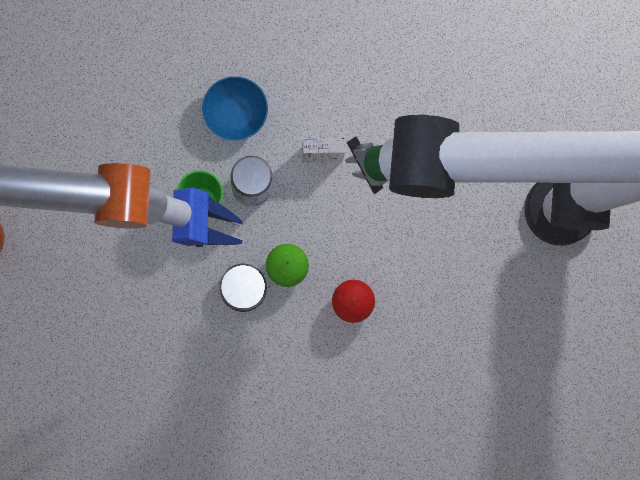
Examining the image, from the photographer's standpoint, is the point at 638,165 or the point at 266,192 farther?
the point at 266,192

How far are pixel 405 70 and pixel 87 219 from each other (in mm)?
650

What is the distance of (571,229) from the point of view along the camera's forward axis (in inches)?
92.19

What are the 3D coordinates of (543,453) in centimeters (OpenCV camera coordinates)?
(40.3, 38.5, 240.8)

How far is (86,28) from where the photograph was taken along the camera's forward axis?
8.140 feet

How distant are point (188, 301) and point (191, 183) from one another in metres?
0.214

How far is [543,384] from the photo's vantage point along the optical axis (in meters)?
2.425

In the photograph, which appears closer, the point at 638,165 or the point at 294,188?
the point at 638,165

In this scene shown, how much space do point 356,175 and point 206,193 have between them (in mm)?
292

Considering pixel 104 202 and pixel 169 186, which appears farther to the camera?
pixel 169 186

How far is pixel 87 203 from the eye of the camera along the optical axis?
1.890m

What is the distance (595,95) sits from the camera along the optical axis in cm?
250.7

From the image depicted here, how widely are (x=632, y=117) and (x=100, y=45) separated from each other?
1.003 meters

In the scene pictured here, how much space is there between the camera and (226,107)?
97.15 inches

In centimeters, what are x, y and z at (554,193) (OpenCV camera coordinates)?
(40.2, -8.0, 229.1)

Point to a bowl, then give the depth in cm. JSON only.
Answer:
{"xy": [235, 108], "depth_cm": 246.8}

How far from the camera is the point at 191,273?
2.425 m

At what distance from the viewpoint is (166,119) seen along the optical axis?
2.463 m
